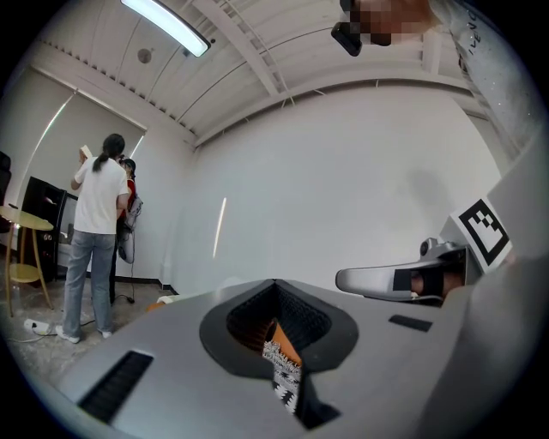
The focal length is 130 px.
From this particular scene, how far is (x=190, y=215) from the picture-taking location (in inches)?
65.82

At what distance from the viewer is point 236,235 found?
44.89 inches

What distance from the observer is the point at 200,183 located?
5.808ft

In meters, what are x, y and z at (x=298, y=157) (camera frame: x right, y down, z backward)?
(0.204, -0.513, -1.034)

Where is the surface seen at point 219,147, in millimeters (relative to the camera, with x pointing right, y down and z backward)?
(-859, -1094, -1801)

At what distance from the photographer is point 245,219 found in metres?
1.131

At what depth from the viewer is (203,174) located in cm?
179.3

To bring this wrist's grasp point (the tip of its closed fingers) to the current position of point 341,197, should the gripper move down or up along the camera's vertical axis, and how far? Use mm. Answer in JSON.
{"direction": "up", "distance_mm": 183}

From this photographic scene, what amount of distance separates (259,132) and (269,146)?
360mm

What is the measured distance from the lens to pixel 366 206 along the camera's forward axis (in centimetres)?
68.9

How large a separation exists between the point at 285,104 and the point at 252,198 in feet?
4.419

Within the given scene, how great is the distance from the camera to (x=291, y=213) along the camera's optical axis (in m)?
0.932

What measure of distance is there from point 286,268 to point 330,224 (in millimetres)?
416

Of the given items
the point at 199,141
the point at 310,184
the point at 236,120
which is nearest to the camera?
the point at 310,184

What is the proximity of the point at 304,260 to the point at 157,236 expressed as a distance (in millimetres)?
2231

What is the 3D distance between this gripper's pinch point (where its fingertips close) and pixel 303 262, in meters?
0.746

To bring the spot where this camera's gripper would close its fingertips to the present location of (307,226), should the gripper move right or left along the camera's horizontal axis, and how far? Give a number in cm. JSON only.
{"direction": "right", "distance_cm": 21.5}

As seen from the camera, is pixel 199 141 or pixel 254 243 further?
pixel 199 141

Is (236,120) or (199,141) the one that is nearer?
(236,120)

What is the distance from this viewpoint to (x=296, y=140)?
43.23 inches

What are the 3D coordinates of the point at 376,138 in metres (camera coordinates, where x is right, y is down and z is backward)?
(0.771, -0.599, -0.738)

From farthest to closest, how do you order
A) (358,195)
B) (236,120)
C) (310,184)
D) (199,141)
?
(199,141)
(236,120)
(310,184)
(358,195)

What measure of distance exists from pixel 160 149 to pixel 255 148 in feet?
5.827

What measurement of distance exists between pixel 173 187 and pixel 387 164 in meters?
2.770

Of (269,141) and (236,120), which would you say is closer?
(269,141)

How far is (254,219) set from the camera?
1.083 metres

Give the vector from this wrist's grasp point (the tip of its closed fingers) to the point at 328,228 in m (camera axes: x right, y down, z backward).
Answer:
(0.336, 0.015, -0.663)
